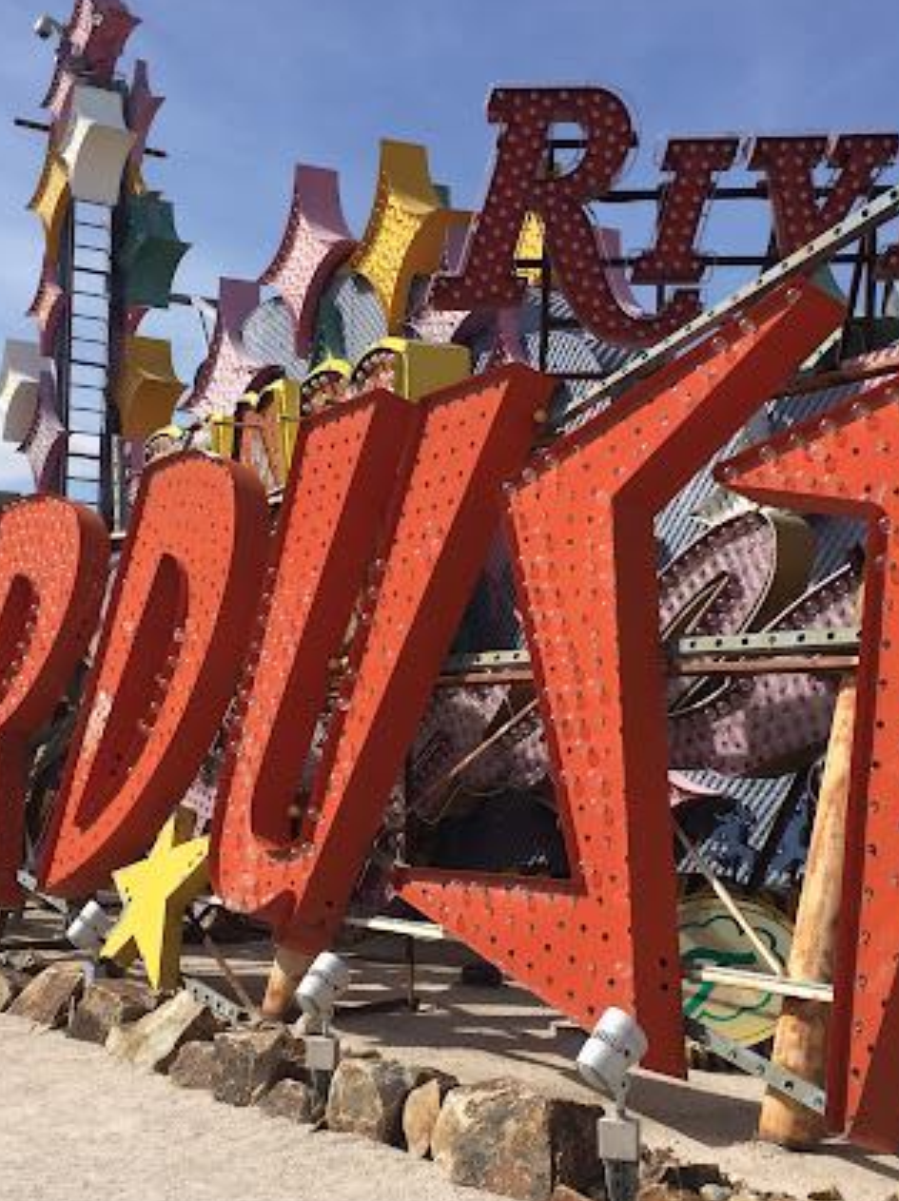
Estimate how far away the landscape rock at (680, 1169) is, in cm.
603.7
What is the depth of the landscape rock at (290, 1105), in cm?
768.8
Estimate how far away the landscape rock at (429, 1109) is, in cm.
706.2
